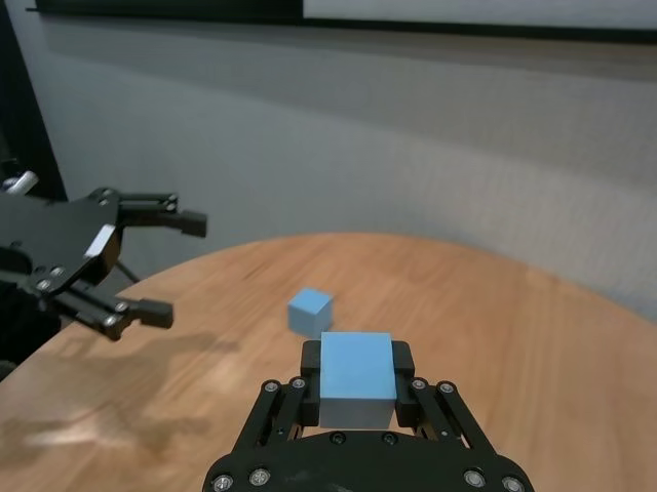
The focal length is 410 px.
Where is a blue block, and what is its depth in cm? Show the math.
Position in the image: (356, 366)
Edge pixels: (320, 379), (394, 381)
Apparent span = sqrt((394 - 320)^2 + (381 - 379)^2) = 74 px
True span ≈ 2.7 cm
Distance = focal length * true span / apparent span = 410 * 2.7 / 74 = 15.0 cm
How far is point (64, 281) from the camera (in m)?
0.222
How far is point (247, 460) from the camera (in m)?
0.106
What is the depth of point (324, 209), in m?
0.698
